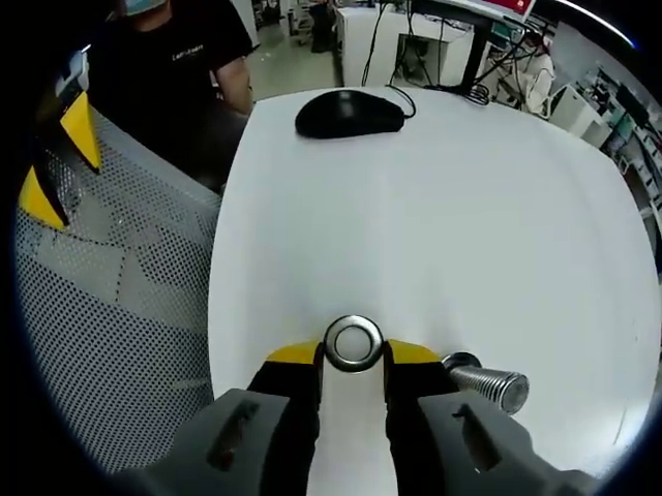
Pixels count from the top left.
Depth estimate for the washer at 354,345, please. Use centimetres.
12.2cm

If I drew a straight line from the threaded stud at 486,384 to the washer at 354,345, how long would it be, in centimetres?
8.0cm

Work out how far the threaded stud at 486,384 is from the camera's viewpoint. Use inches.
2.4in

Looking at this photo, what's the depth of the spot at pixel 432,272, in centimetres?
14.0cm

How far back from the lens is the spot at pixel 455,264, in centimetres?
14.2cm

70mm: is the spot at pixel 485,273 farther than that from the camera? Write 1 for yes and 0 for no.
1

